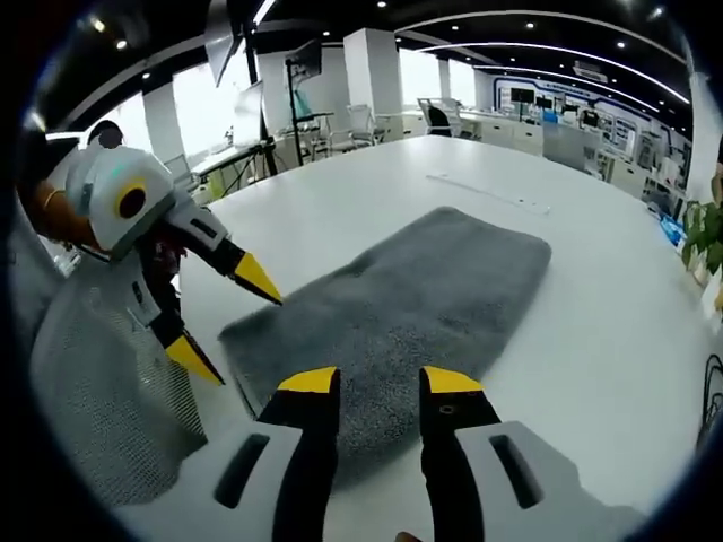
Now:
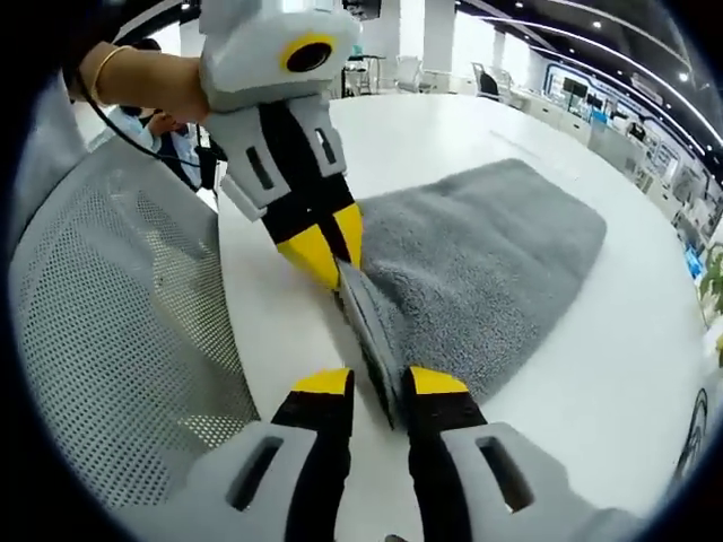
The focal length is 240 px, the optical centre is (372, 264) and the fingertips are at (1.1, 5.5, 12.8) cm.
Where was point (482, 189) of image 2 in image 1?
[398, 257]
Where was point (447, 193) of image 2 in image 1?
[361, 272]
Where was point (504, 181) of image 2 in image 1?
[424, 239]
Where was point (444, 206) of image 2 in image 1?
[356, 288]
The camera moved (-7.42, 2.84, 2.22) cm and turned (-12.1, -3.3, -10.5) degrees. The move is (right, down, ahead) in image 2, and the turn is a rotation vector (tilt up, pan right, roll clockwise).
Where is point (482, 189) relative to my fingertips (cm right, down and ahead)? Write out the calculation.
In image 1: (398, 257)
Lens distortion: too large to triangulate
Estimated depth ≈ 24.1 cm
Right of the camera ≈ 12.5 cm
Down from the camera ≈ -8.5 cm
Offset = (right, down, depth) − fingertips = (12.5, -8.5, 24.1) − (1.1, 5.5, 12.8) = (11.4, -14.0, 11.3) cm
Would the fingertips close on that exact spot? no
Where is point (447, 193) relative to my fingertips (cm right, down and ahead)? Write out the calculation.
In image 1: (361, 272)
Lens distortion: too large to triangulate
Estimated depth ≈ 23.9 cm
Right of the camera ≈ 8.0 cm
Down from the camera ≈ -7.6 cm
Offset = (right, down, depth) − fingertips = (8.0, -7.6, 23.9) − (1.1, 5.5, 12.8) = (6.9, -13.1, 11.1) cm
Would the fingertips close on that exact spot? no
